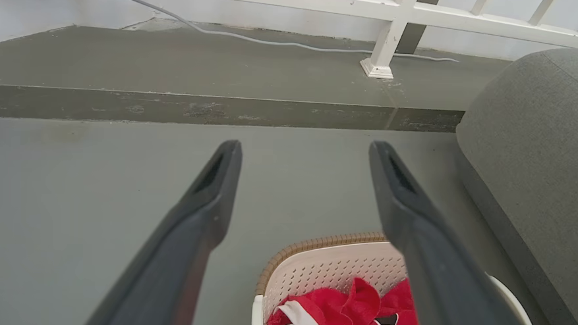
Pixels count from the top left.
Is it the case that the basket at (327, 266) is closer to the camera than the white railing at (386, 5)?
yes
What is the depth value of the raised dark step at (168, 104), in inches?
24.1 in
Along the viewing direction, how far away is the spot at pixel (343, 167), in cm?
65.2 cm
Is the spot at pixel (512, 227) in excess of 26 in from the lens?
no
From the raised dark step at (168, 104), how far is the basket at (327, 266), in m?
0.417 m
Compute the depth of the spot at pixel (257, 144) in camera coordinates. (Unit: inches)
25.6 in
